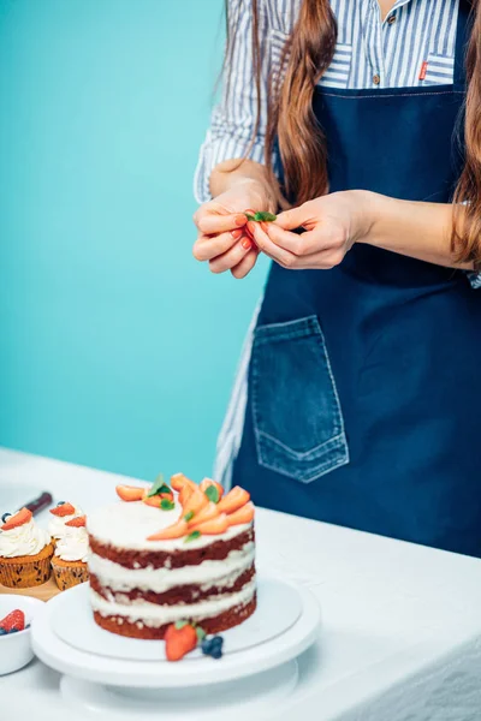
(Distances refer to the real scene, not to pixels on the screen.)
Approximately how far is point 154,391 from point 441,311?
183 cm

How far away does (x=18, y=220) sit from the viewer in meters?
3.57

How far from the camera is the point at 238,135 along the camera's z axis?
1774 mm

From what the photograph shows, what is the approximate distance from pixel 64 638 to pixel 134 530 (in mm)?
112

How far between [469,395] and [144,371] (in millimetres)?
1859

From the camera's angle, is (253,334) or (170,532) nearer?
(170,532)

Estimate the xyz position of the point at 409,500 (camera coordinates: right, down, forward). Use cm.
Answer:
(27, 23, 160)

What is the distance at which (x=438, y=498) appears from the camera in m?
1.59

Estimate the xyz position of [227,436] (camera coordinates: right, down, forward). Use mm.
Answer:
(-23, 141, 1830)

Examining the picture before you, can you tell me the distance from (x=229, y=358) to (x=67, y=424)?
79 centimetres

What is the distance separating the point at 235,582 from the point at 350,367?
753 mm

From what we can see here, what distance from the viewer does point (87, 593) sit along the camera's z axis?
0.98 meters

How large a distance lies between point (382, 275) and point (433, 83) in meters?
0.31

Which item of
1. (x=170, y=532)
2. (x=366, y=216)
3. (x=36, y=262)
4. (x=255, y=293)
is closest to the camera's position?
(x=170, y=532)

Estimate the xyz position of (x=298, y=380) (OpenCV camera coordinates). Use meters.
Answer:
(0.10, 0.03, 1.68)

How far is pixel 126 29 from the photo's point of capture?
3.15m

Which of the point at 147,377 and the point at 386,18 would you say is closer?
the point at 386,18

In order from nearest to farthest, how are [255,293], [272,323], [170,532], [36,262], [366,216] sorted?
[170,532]
[366,216]
[272,323]
[255,293]
[36,262]

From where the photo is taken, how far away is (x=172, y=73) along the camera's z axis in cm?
305

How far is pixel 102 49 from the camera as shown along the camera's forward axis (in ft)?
10.5

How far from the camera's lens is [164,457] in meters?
3.29

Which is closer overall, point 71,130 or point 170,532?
point 170,532

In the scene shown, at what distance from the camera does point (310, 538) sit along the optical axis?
1338mm
